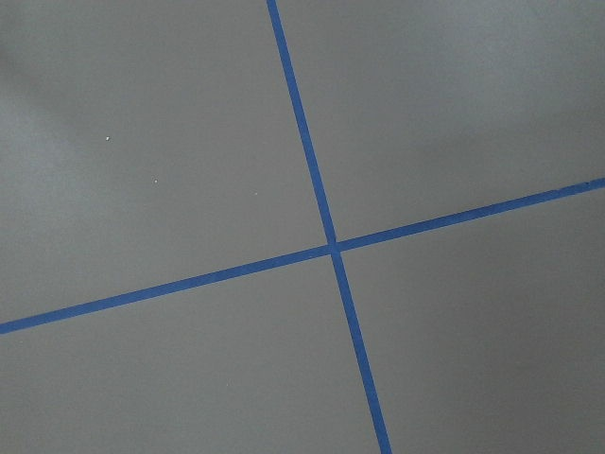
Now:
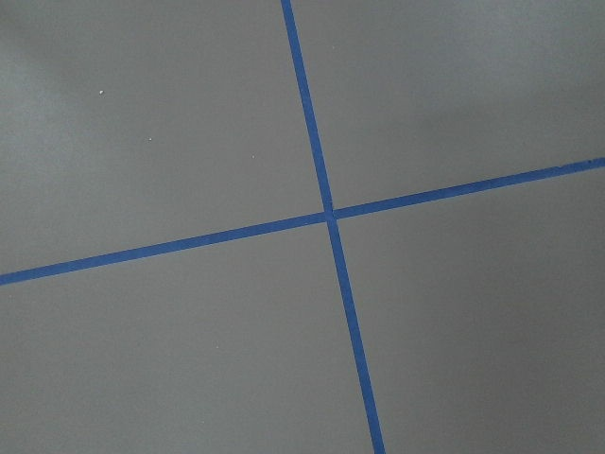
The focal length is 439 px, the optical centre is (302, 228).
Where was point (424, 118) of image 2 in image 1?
[421, 149]
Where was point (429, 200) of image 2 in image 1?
[431, 228]
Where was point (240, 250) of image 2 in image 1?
[247, 286]
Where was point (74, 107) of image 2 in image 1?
[81, 154]
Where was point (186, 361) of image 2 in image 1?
[197, 401]
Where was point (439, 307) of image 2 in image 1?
[447, 335]
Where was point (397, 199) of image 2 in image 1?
[399, 228]
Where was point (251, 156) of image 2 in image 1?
[254, 193]
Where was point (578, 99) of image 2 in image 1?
[571, 123]
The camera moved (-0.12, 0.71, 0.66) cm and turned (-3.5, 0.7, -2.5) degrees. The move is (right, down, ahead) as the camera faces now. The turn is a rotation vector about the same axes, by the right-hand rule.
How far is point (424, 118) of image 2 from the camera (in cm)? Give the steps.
Same point in image 1: (421, 149)
Lens distortion: small
Corrected for the turn = (421, 149) rotated by (3.5, -0.7, 2.5) degrees = (421, 127)
Parallax in y = 127 - 118 = 9 px, too small to triangulate
Depth by eye: about 45.0 cm
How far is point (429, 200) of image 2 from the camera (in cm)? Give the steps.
Same point in image 1: (431, 228)
Lens distortion: small
Corrected for the turn = (431, 228) rotated by (3.5, -0.7, 2.5) degrees = (426, 207)
Parallax in y = 207 - 200 = 7 px, too small to triangulate
Depth by eye: about 43.9 cm
